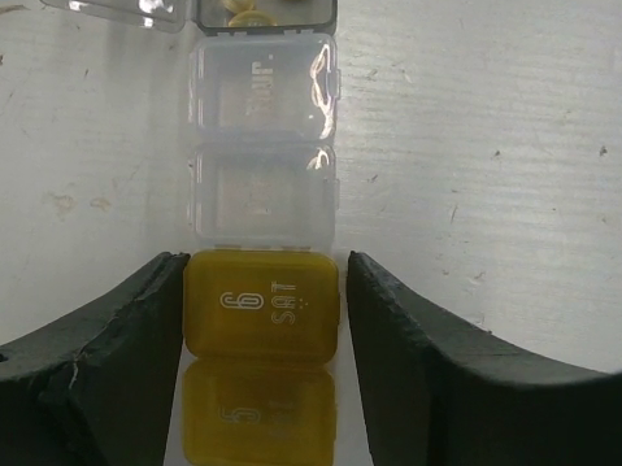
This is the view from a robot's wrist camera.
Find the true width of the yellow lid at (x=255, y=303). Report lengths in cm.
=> 3 centimetres
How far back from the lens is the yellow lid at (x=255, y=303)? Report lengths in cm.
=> 13 centimetres
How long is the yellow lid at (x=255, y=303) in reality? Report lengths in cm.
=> 4 centimetres
